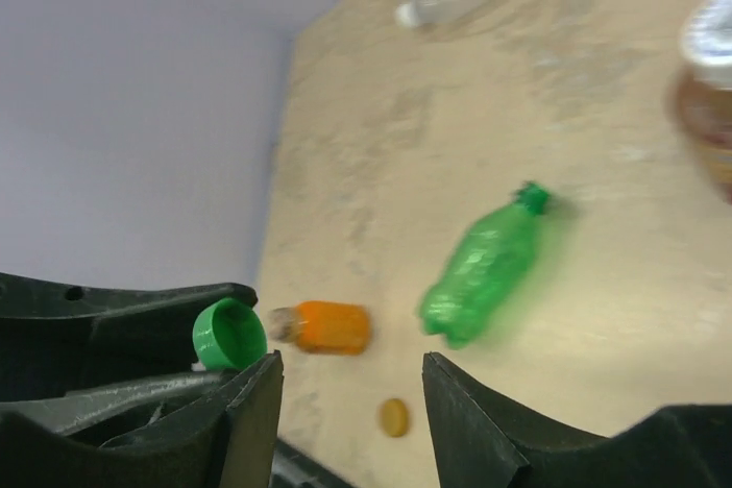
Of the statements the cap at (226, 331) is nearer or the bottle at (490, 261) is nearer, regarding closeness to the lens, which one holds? the cap is nearer
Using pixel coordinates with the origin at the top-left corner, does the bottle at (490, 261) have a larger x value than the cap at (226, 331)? yes
